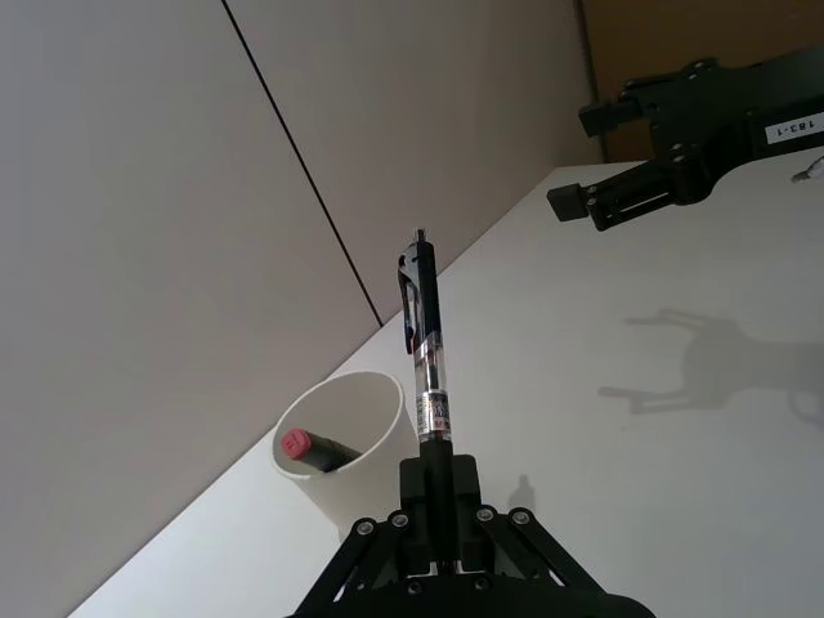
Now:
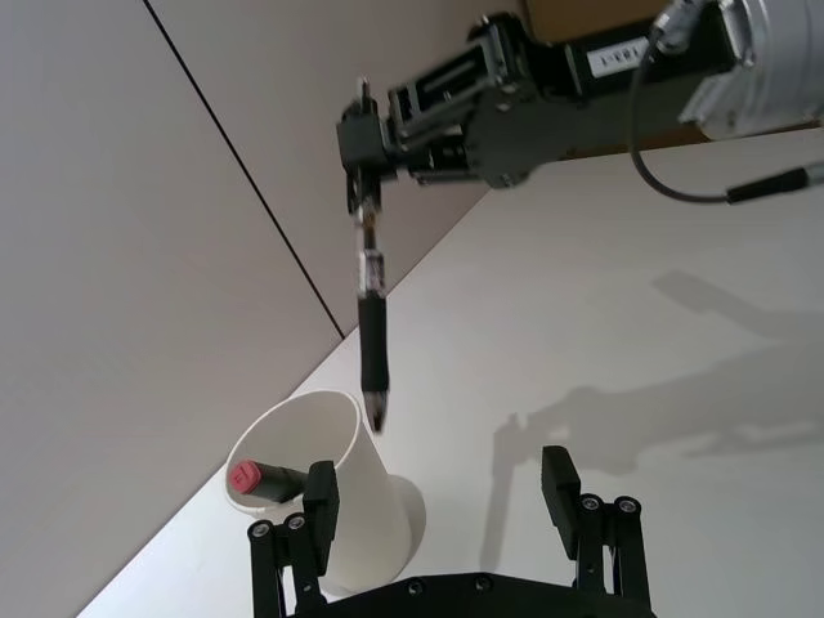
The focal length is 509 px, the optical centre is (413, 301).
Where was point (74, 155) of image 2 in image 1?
[146, 136]
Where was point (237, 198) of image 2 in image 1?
[291, 184]
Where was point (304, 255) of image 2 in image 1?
[350, 242]
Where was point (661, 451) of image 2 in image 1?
[692, 453]
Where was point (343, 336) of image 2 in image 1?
[381, 324]
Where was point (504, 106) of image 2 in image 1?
moved
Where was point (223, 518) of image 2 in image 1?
[266, 483]
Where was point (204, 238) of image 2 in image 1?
[258, 221]
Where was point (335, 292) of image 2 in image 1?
[377, 280]
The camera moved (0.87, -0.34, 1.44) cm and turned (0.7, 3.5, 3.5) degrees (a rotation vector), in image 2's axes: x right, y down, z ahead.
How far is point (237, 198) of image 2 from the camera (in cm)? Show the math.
In image 1: (291, 184)
Lens distortion: small
Corrected for the turn = (291, 184) rotated by (-0.7, -3.5, -3.5) degrees = (251, 197)
Disparity in x = 251 - 237 = 14 px
Pixels from centre = 251 - 413 = -162 px
Depth = (focal length × move right - pixels from centre × move ahead) / disparity = (509 × 0.87 - (-162) × 1.44) / 14 = (442.83 - (-233.28)) / 14 = 676.11 / 14 = 48.3 cm
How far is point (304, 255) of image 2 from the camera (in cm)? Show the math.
In image 1: (350, 242)
Lens distortion: small
Corrected for the turn = (350, 242) rotated by (-0.7, -3.5, -3.5) degrees = (315, 253)
Disparity in x = 315 - 304 = 11 px
Pixels from centre = 315 - 413 = -98 px
Depth = (focal length × move right - pixels from centre × move ahead) / disparity = (509 × 0.87 - (-98) × 1.44) / 11 = (442.83 - (-141.12)) / 11 = 583.95 / 11 = 53.1 cm
